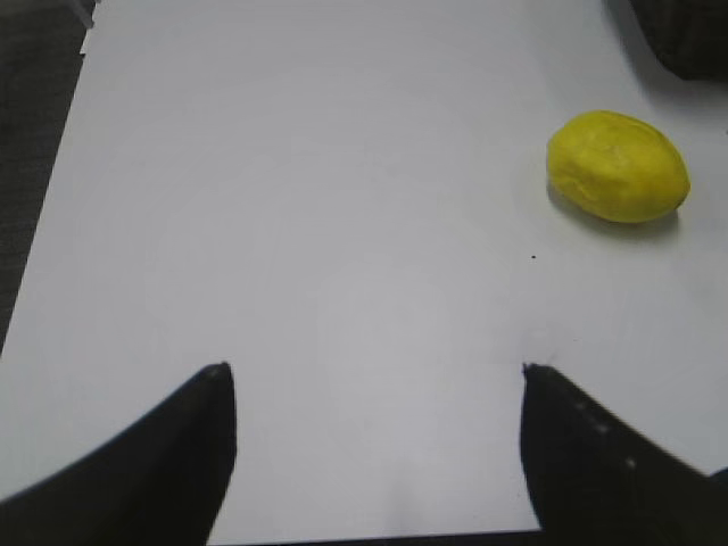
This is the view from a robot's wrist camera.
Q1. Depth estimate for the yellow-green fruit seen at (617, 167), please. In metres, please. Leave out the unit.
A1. 0.333

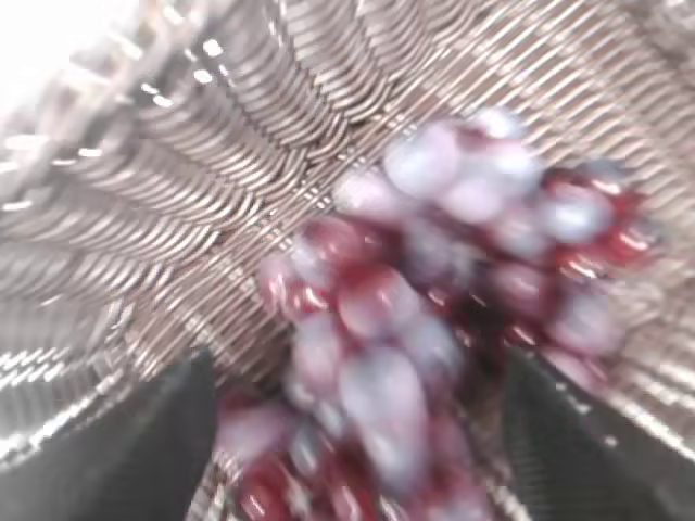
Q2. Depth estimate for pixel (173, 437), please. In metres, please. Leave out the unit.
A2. 0.096

